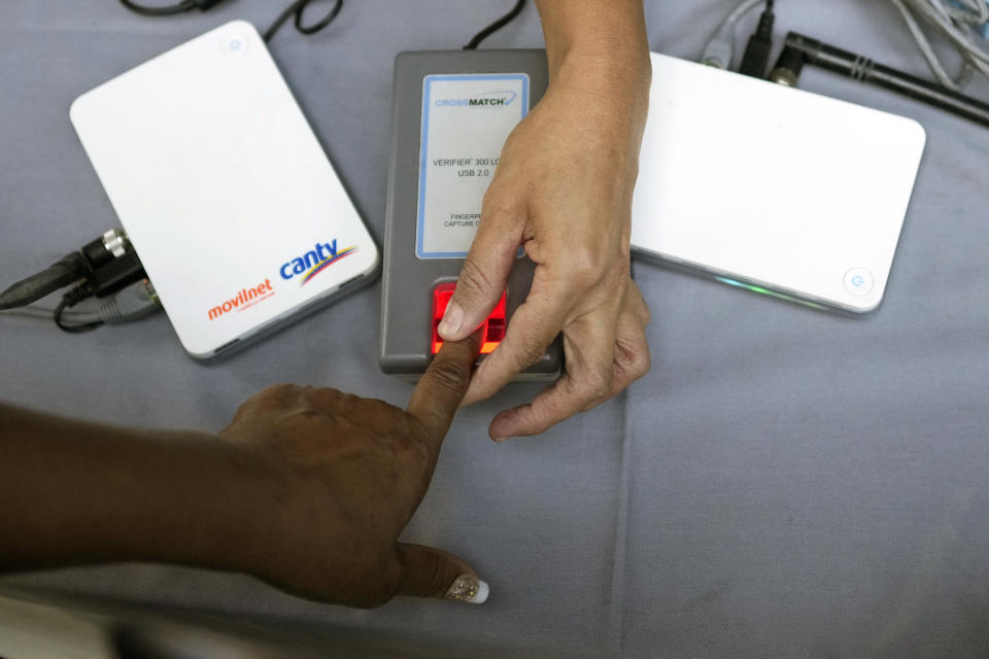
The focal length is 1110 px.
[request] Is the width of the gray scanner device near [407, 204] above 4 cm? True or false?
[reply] True
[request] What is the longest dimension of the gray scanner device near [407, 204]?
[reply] ~17.5 cm
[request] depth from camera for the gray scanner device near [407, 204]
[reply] ~60.0 cm
